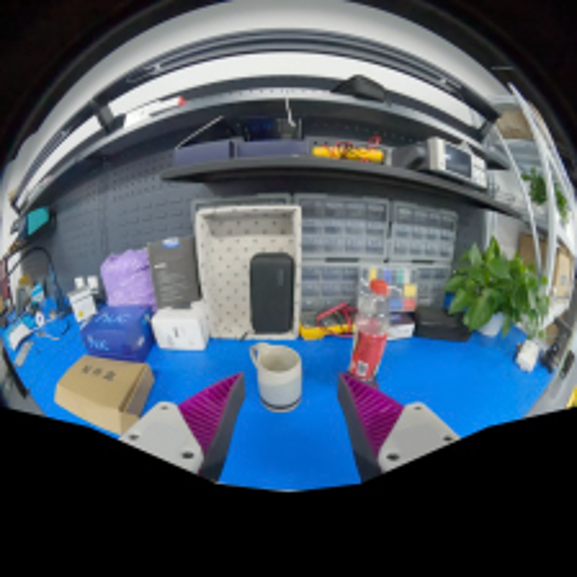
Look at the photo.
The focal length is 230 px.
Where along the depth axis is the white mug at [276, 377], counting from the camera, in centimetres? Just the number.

34.1

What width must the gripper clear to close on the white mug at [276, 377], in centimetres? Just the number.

6.8

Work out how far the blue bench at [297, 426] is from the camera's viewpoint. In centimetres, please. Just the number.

34.2

